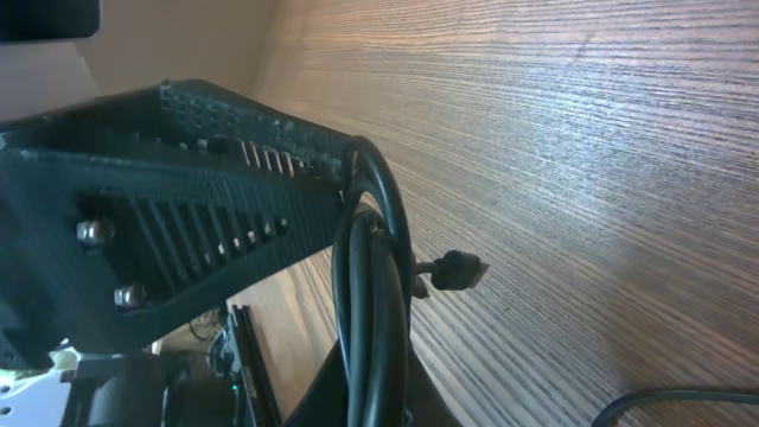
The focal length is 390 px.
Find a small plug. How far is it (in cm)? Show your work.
Position in the image: (459, 268)
Opposite edges: (456, 290), (463, 253)
Size in the image = sqrt((463 - 456)^2 + (290 - 253)^2) = 38 px
Physical size ≈ 1.3 cm
Depth = focal length * physical size / size in the image = 390 * 1.3 / 38 = 13.3 cm
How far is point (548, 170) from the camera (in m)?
0.179
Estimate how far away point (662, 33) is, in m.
0.150
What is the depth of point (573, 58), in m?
0.180
